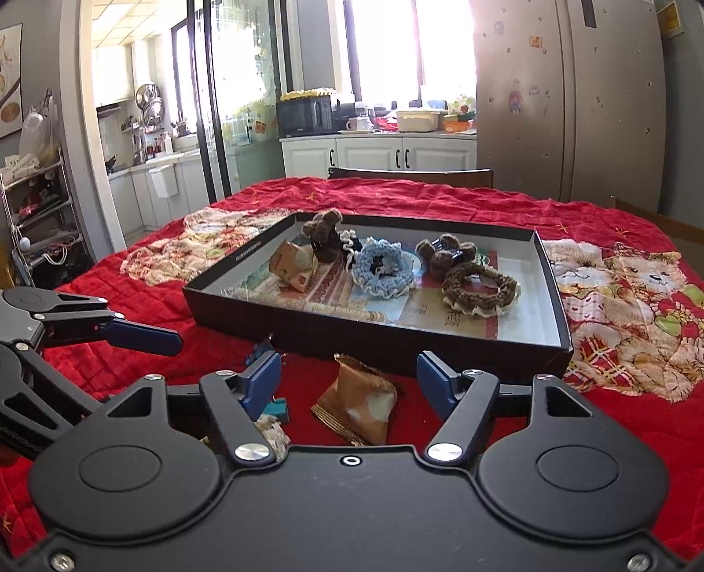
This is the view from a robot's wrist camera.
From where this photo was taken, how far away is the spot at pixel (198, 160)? Approximately 2.34 m.
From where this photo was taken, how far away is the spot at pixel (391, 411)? Approximately 0.19 m.
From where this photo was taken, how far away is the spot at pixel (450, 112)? Approximately 1.75 m.
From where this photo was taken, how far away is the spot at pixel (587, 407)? Approximately 0.06 m.
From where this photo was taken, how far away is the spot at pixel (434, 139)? Approximately 1.68 m.
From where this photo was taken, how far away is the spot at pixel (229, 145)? Approximately 1.91 m.
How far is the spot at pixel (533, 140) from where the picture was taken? Approximately 1.13 m.
